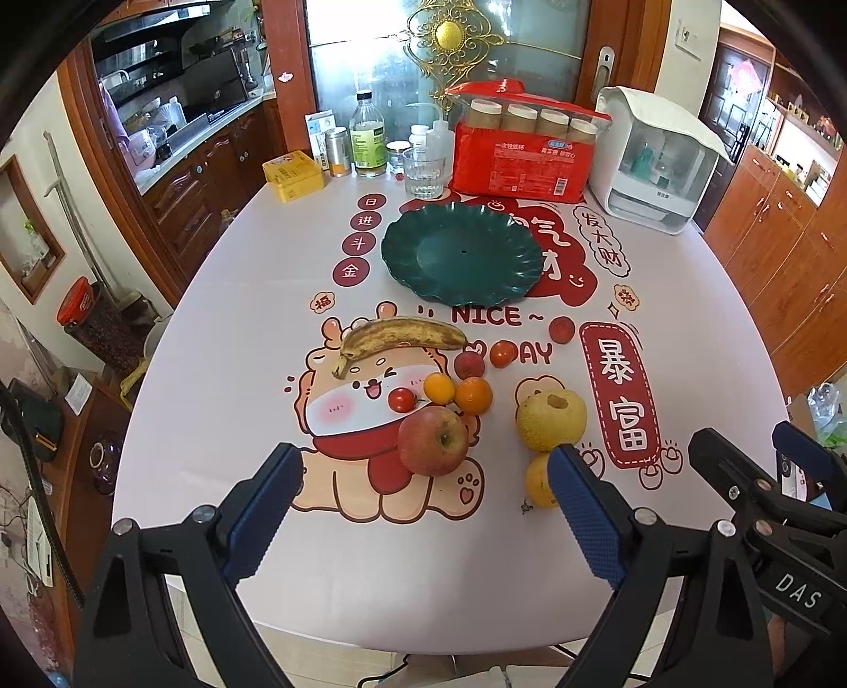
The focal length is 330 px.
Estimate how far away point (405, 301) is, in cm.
43.1
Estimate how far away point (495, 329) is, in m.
0.408
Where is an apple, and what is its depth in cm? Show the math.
Pixel: (433, 440)
Edges: (398, 450), (468, 432)
Apparent span = sqrt((468 - 398)**2 + (450 - 432)**2) = 72 px
Actual span ~ 6.5 cm
Depth = focal length * actual span / apparent span = 330 * 6.5 / 72 = 29.8 cm
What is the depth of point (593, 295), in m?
0.446
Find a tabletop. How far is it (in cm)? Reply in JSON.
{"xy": [211, 370], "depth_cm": 37.3}
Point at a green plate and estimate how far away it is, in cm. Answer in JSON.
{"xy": [459, 254], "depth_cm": 47.3}
